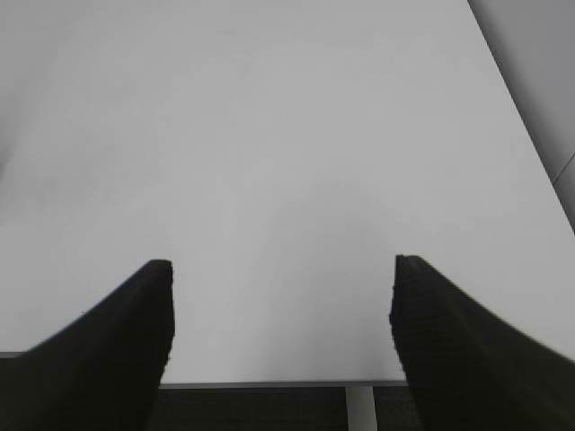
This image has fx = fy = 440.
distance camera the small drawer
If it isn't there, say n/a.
n/a
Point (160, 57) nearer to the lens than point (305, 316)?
No.
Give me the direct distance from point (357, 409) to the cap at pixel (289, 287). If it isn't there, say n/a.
n/a
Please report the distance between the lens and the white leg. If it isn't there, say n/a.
I'd say 45.6 inches.
